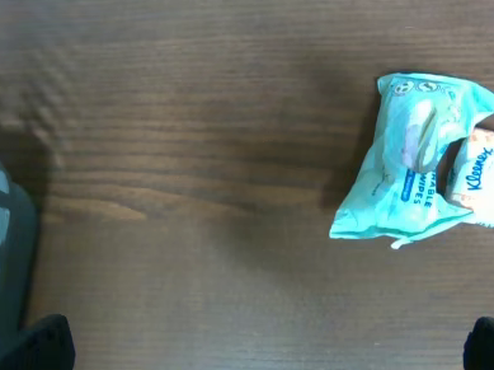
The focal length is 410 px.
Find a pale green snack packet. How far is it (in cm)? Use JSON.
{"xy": [433, 109], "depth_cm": 24.0}
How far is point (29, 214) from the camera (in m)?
0.282
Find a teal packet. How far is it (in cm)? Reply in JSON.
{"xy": [394, 206], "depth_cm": 22.6}
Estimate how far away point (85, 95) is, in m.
0.310
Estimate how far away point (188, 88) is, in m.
0.303
